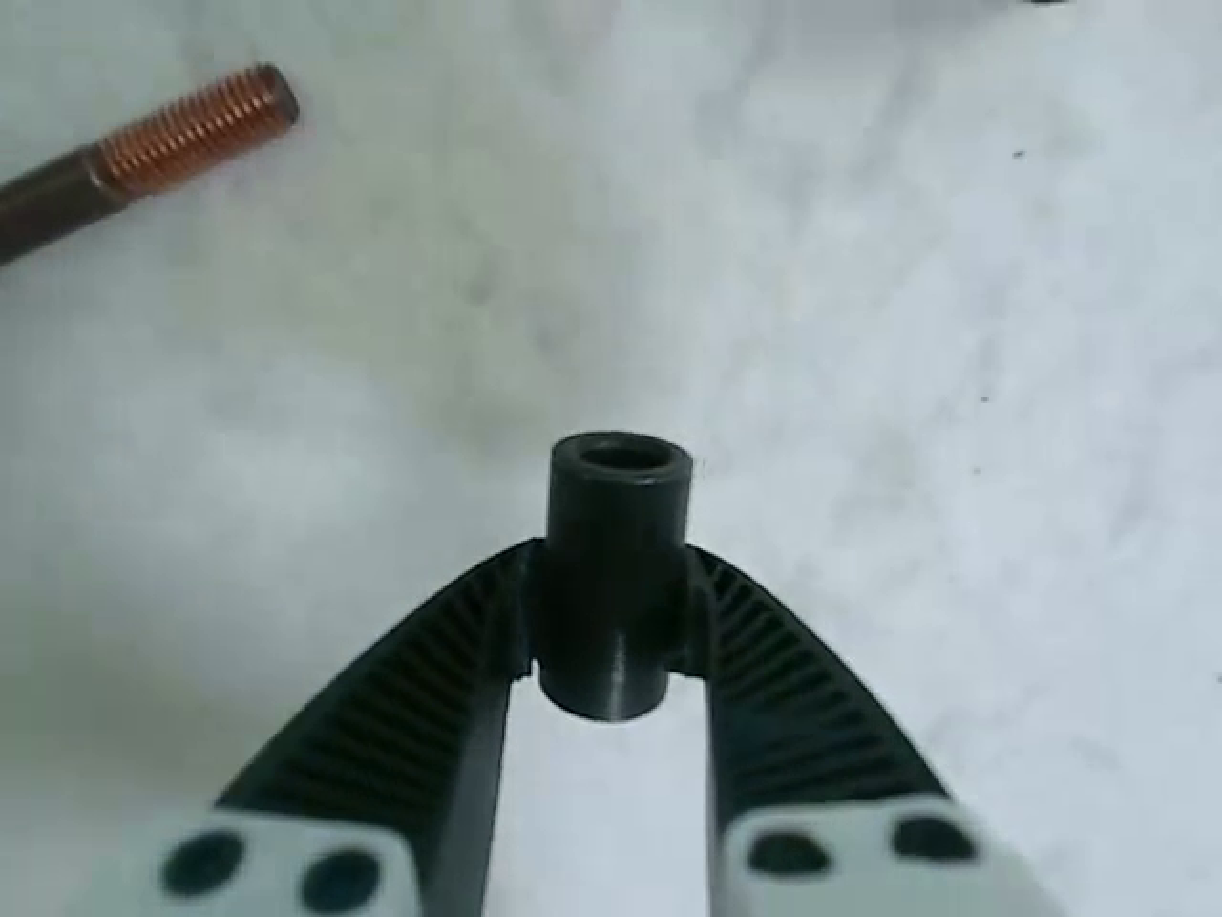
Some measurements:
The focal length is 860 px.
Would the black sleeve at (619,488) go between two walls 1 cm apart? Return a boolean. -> false
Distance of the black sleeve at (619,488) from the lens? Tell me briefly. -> 11.1 cm.
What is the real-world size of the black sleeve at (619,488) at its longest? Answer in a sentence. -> It measures roughly 4.1 cm.
